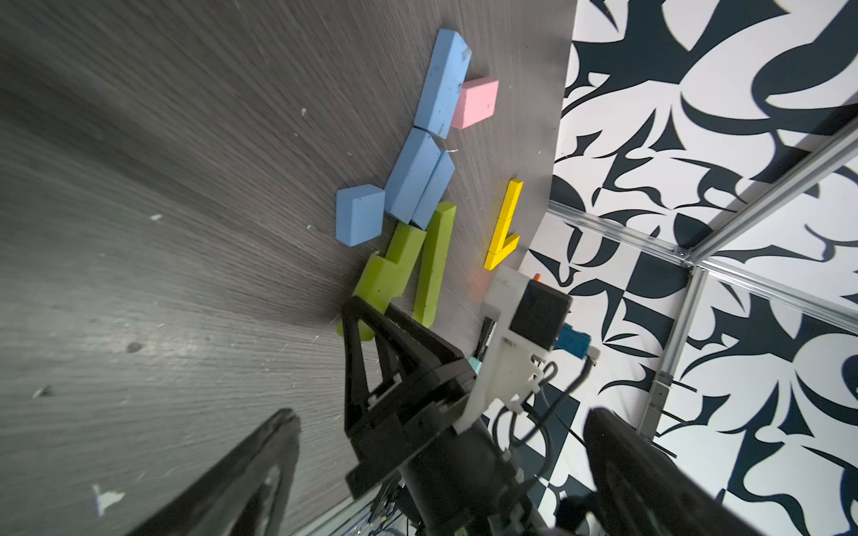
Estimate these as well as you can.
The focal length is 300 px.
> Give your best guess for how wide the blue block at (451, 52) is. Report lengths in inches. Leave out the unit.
1.0
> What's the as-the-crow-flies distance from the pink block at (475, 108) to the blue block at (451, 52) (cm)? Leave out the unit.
6.2
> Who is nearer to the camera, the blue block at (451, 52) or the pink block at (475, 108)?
blue block
